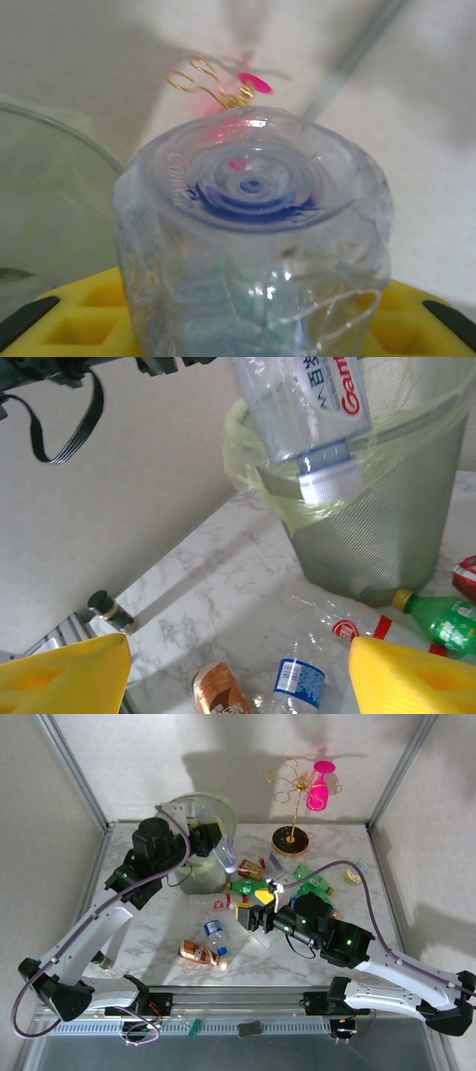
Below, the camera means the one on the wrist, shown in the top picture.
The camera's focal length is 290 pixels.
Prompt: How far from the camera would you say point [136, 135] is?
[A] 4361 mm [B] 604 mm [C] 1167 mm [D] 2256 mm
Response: B

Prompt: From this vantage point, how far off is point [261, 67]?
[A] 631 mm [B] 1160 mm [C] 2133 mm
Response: A

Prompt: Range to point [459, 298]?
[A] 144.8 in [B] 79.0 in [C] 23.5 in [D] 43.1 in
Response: C

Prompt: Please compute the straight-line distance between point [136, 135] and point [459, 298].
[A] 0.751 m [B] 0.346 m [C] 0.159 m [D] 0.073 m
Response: A

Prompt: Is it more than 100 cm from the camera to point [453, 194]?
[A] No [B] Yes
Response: A

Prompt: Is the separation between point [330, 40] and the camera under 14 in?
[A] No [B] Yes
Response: A

